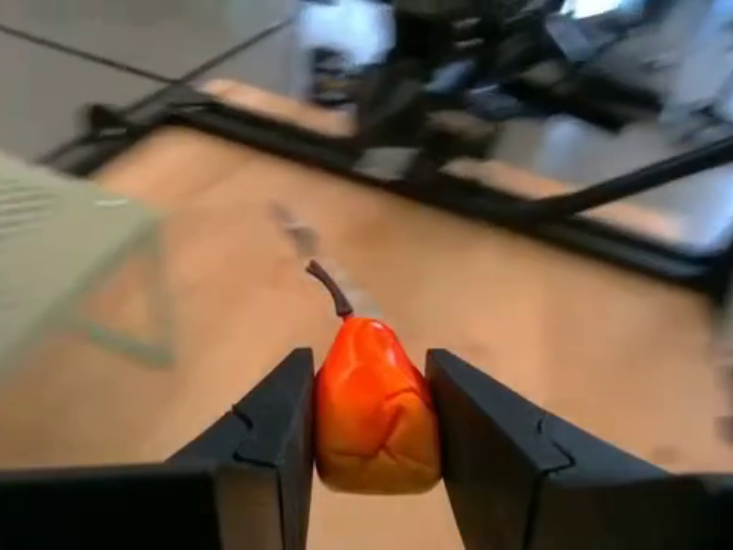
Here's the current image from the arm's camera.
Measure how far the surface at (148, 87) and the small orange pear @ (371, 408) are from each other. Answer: 2.954 metres
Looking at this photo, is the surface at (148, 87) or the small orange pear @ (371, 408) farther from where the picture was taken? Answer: the surface at (148, 87)
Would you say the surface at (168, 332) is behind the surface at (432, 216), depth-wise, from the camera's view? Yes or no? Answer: no
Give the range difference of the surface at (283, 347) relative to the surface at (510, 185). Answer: -0.292 metres
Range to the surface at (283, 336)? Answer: 0.448 metres
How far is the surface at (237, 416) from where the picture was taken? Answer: 0.072 metres
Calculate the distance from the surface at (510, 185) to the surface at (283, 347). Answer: 0.450 metres
